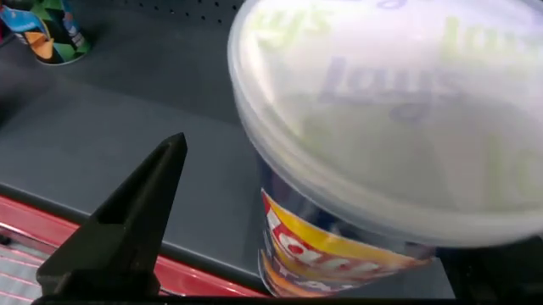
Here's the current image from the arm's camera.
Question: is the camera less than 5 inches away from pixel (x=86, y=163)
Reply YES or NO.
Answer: NO.

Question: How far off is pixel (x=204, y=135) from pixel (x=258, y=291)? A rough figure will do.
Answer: 6 inches.

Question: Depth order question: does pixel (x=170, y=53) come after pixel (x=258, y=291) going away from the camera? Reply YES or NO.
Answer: YES.

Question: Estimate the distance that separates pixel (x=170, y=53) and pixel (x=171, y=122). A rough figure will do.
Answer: 5 inches.

